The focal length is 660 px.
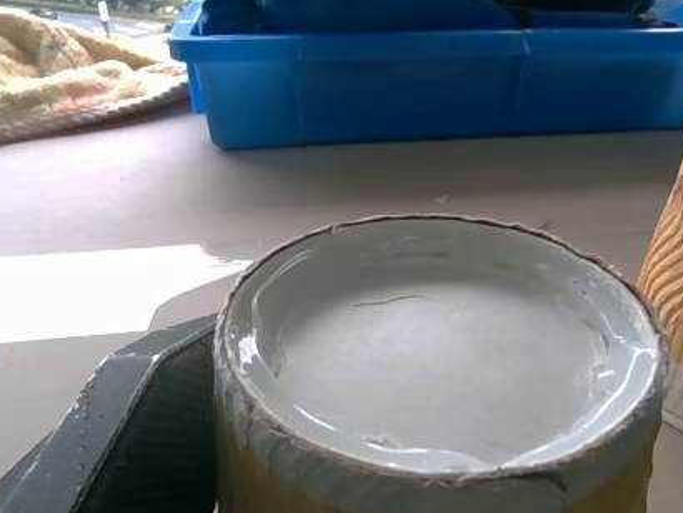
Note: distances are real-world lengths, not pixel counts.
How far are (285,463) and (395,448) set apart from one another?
0.01 meters

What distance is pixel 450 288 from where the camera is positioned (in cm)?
8.7

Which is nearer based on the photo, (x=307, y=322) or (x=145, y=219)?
(x=307, y=322)

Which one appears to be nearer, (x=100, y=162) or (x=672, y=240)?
(x=672, y=240)

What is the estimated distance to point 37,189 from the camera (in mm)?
314

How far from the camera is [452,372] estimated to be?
74mm

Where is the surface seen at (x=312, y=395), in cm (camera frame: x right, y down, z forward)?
(-0.3, 1.5, 7.0)

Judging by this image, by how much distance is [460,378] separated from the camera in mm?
73

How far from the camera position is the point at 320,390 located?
71mm

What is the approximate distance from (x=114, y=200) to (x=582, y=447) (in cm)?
27.1

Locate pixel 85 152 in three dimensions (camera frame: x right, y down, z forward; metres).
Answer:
(-0.131, -0.053, 0.358)

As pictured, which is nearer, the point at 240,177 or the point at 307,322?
the point at 307,322

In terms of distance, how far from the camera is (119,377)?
0.245 ft

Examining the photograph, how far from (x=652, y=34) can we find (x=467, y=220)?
0.31m

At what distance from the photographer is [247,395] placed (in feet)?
0.22

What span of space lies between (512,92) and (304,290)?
0.30m

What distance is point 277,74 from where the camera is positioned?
13.29 inches

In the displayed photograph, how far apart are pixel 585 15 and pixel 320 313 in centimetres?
35.0

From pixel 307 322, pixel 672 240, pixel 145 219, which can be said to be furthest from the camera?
pixel 145 219

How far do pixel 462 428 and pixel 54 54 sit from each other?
47.7 cm

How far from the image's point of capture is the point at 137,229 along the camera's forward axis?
273mm

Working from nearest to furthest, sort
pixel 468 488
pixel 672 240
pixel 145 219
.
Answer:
1. pixel 468 488
2. pixel 672 240
3. pixel 145 219

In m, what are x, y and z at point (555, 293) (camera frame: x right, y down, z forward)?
(0.028, 0.005, 0.083)
